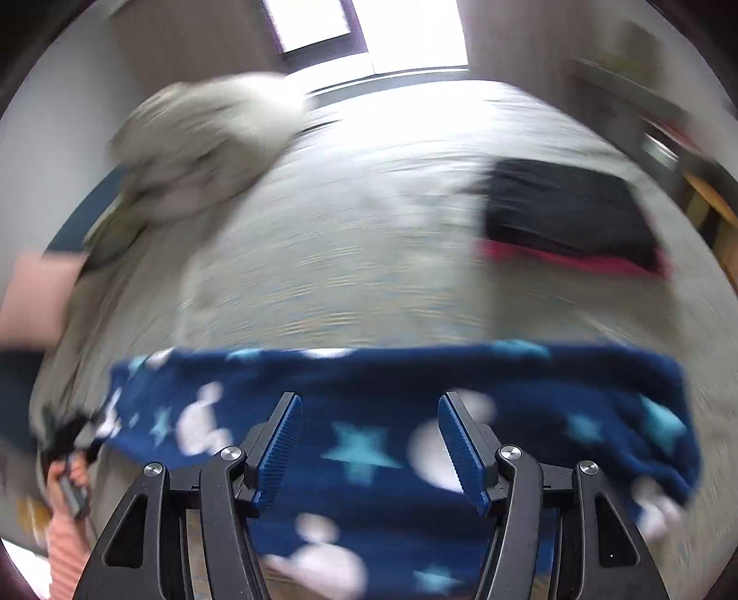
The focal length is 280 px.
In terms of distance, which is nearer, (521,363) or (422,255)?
(521,363)

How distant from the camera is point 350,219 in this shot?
444mm

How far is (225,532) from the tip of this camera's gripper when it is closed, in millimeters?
92

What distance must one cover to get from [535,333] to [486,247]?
0.13m

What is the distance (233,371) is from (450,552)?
29.9 centimetres

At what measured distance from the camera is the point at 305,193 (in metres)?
0.54

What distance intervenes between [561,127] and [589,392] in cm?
78.6

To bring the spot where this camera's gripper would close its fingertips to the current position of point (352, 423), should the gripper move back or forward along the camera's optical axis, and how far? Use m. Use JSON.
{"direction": "forward", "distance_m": 0.120}

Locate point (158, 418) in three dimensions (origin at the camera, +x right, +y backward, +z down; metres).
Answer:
(-0.307, -0.311, 0.139)

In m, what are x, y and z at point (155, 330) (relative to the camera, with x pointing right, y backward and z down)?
(-0.412, -0.430, 0.015)

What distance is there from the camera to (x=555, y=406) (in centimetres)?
20.2

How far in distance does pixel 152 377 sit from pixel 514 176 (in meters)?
0.67

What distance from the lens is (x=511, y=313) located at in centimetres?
29.0

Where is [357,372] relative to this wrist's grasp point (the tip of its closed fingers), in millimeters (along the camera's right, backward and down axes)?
(-15, -140, 11)

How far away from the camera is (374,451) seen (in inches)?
8.89

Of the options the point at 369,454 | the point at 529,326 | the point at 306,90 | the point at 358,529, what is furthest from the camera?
the point at 306,90

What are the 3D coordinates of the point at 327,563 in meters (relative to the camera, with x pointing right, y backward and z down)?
(-0.036, -0.170, 0.197)

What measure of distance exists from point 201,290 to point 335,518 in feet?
1.44

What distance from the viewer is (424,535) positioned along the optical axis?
0.549ft

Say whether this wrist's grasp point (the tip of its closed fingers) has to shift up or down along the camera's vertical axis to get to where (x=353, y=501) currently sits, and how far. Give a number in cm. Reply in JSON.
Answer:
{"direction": "down", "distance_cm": 10.8}

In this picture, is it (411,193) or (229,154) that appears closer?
(411,193)

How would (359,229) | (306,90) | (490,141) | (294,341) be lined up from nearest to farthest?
(294,341) < (359,229) < (490,141) < (306,90)

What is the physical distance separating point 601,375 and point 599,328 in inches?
3.56

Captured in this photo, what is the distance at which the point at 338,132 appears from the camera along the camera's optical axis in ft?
2.35

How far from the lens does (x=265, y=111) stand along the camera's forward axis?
1.917 ft

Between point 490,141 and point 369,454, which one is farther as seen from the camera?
point 490,141

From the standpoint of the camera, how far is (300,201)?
52.1 centimetres
